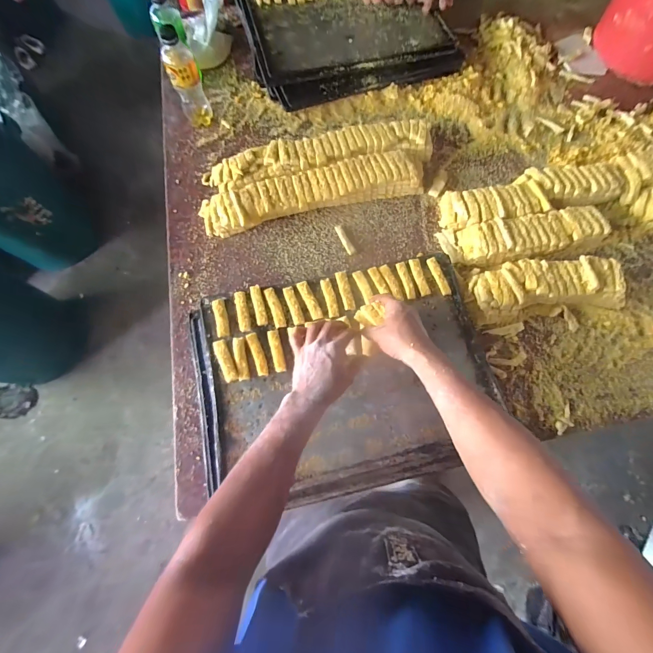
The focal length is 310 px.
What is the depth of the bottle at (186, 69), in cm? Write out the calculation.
Edges: (164, 25), (206, 126)
Physical size ≈ 22.3 cm
Apparent size = √((206 - 164)² + (126 - 25)²) = 109 px
Distance = focal length · physical size / apparent size = 310 · 22.3 / 109 = 63.4 cm
